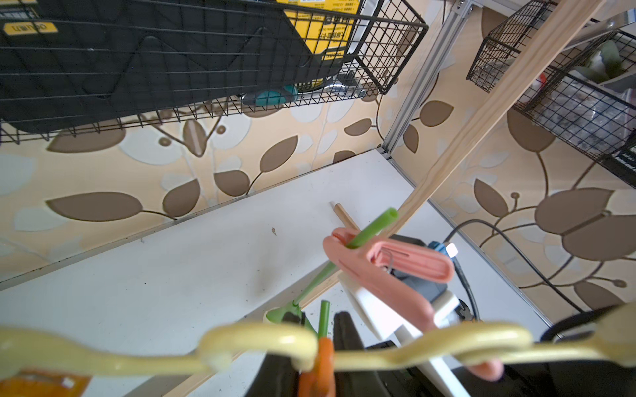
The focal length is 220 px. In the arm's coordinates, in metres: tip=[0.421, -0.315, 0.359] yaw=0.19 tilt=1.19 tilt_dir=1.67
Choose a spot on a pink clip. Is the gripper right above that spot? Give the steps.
Pink clip: at (388, 264)
Where the gripper would land: (271, 380)
Gap right in the picture: about 0.041 m
Gap up in the picture: about 0.030 m
Picture right, in the arm's axes = (cos(yaw), sin(yaw)) = (cos(0.19), sin(0.19)) = (0.982, 0.189)
Picture up, in the arm's axes = (-sin(yaw), cos(yaw)) = (-0.189, 0.982)
Move = gap right * picture right + gap up * picture up = 0.041 * (0.982, 0.189) + 0.030 * (-0.189, 0.982) = (0.035, 0.037) m
Target = tip + move = (0.421, -0.315) + (0.035, 0.037) = (0.456, -0.278) m
Distance to move = sqrt(0.035^2 + 0.037^2) = 0.051 m
Lined up (within 0.02 m)? 0.051 >= 0.02, so no
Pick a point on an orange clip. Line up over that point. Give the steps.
Orange clip: at (318, 364)
Where the gripper would land: (271, 380)
Gap right in the picture: about -0.004 m
Gap up in the picture: about -0.016 m (measured parallel to the ground, though from here the point appears above the landing spot)
Picture right, in the arm's axes = (cos(yaw), sin(yaw)) = (cos(0.19), sin(0.19)) = (0.982, 0.189)
Picture up, in the arm's axes = (-sin(yaw), cos(yaw)) = (-0.189, 0.982)
Move = gap right * picture right + gap up * picture up = -0.004 * (0.982, 0.189) + (-0.016) * (-0.189, 0.982) = (-0.001, -0.016) m
Target = tip + move = (0.421, -0.315) + (-0.001, -0.016) = (0.420, -0.331) m
Distance to move = sqrt((-0.001)^2 + (-0.016)^2) = 0.016 m
Already lined up (within 0.02 m)? 0.016 < 0.02, so yes
